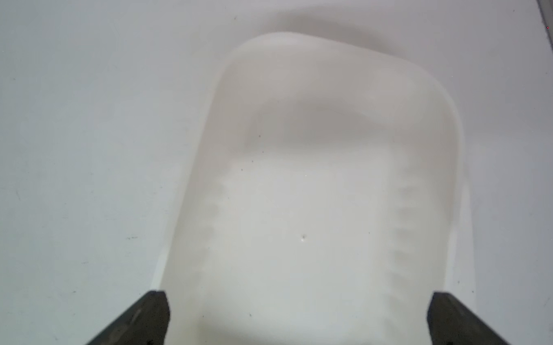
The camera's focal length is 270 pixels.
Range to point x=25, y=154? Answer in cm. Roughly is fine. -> 23
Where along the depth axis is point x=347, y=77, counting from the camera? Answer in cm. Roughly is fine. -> 24
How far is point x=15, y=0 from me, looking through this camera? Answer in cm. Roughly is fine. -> 25
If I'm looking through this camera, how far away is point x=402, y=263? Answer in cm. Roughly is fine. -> 22
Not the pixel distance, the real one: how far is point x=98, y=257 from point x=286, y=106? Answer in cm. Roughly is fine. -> 19
